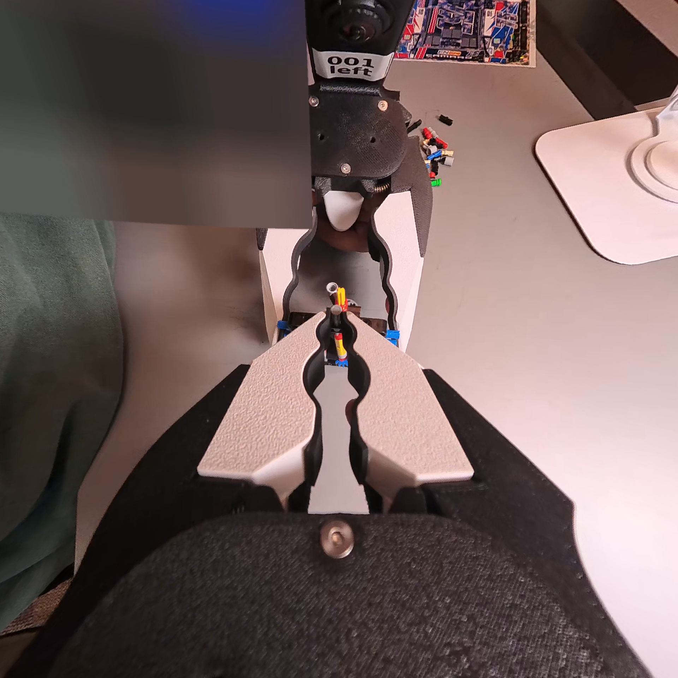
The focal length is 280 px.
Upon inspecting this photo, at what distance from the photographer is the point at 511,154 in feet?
0.987

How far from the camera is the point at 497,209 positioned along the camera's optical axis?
0.280m

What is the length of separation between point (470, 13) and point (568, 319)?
446 millimetres

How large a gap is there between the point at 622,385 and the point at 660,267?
4.77 inches

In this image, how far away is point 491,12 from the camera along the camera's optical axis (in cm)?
38.0

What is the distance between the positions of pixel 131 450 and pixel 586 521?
33.7cm

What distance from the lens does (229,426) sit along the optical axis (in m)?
0.074

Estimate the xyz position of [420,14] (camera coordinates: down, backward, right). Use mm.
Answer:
(-442, -388, 111)

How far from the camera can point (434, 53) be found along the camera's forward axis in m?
0.361

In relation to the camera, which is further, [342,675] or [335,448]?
[335,448]

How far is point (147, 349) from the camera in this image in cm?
25.4

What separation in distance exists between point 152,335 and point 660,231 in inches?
18.45

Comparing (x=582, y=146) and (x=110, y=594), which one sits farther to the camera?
(x=582, y=146)

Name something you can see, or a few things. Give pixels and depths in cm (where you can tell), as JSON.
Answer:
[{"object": "axle", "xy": [334, 311]}, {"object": "printed booklet", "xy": [466, 33], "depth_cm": 37.0}]

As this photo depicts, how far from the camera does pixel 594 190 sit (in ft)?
0.903

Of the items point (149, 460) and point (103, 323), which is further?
point (103, 323)

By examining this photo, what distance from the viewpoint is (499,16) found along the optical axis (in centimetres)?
37.7

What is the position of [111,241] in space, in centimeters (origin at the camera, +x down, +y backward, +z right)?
(-10.2, -29.5, -23.6)
